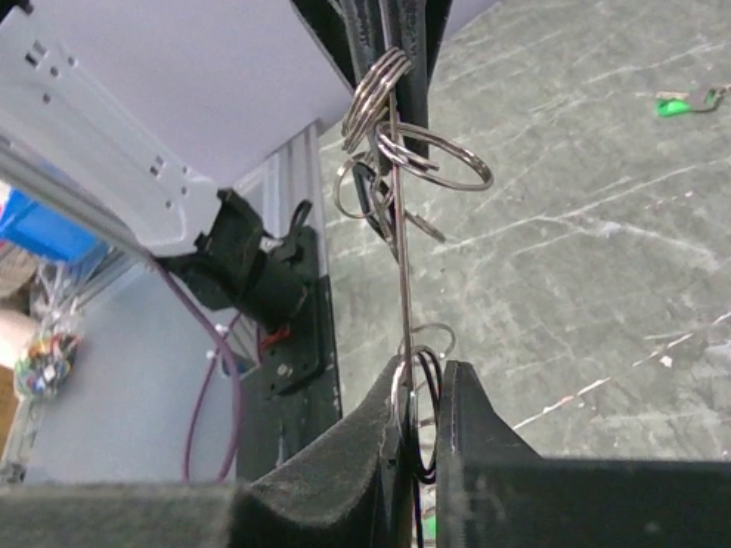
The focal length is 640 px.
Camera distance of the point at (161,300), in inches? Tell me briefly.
Relative to the camera, the point at (161,300) sits at a depth of 34.4 in.
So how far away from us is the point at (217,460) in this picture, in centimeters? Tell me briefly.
The range from the camera to the point at (217,460) is 61.5 cm.
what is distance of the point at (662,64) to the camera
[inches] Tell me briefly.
Along the camera's viewing axis, the point at (662,64) is 19.9 in out.
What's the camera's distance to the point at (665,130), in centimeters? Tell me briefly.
The distance between the lens and the point at (665,130) is 46.6 cm.
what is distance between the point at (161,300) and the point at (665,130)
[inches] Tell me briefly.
Between the point at (161,300) and the point at (665,130), the distance is 25.7 in.
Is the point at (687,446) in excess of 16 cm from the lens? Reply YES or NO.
YES
